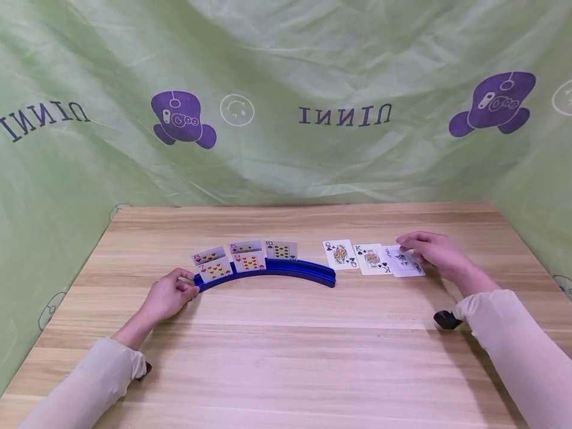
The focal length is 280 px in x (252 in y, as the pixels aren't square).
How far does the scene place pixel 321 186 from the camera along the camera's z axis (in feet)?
2.313

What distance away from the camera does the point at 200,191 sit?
28.38 inches

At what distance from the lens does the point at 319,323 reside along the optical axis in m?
0.525

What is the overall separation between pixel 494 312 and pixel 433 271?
166mm

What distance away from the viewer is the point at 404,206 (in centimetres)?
74.7

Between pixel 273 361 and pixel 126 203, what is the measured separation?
60.5 centimetres

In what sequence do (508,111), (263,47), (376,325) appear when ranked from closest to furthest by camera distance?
(263,47) < (376,325) < (508,111)

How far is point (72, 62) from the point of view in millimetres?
475

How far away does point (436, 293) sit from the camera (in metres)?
0.570

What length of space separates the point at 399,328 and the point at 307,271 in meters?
0.196

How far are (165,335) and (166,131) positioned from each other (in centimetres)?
45.8

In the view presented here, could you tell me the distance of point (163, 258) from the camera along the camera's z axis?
64.2 centimetres

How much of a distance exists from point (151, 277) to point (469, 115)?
0.766 meters

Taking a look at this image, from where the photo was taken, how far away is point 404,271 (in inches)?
23.78

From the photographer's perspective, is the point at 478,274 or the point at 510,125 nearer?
the point at 478,274

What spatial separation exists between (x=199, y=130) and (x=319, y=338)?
510 millimetres

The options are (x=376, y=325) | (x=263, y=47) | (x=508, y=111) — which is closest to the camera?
(x=263, y=47)

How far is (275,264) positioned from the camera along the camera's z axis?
586 millimetres

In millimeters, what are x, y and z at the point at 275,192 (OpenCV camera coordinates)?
(-28, -63, 707)

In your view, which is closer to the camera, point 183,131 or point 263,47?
point 263,47

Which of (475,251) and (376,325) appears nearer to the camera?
(376,325)

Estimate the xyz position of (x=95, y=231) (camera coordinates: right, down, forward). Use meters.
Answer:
(-0.493, 0.049, 0.674)

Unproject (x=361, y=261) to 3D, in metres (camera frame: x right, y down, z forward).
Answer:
(0.164, 0.115, 0.629)
